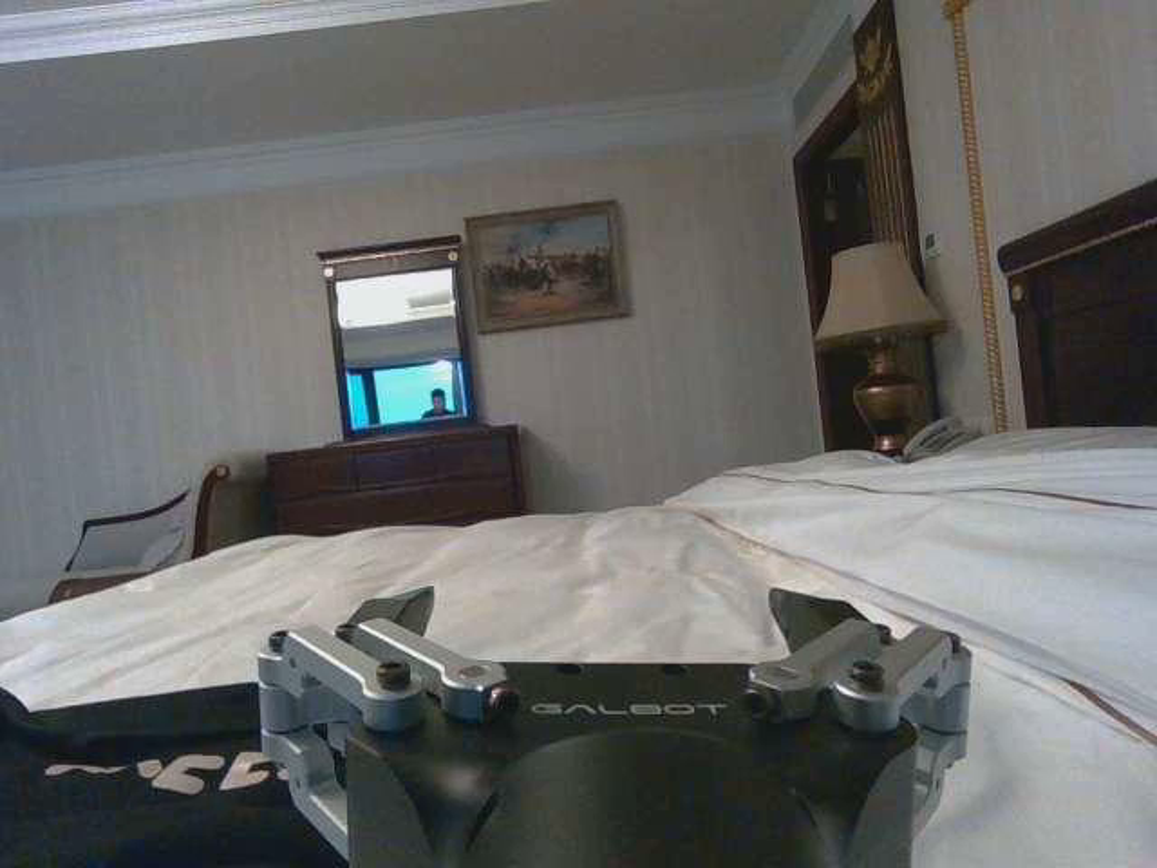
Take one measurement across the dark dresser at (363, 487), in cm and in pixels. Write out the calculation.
True size ≈ 112.8 cm
Edge pixels: (273, 499), (519, 469)
Apparent size = √((519 - 273)² + (499 - 469)²) = 248 px
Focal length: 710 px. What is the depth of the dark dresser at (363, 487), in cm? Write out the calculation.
Depth = focal length · true size / apparent size = 710 · 112.8 / 248 = 322.9 cm
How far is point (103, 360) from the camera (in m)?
3.66
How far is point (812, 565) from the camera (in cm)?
83.2
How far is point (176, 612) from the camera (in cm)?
99.8
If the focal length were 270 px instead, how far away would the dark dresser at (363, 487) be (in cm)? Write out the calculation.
Depth = focal length · true size / apparent size = 270 · 112.8 / 248 = 122.8 cm
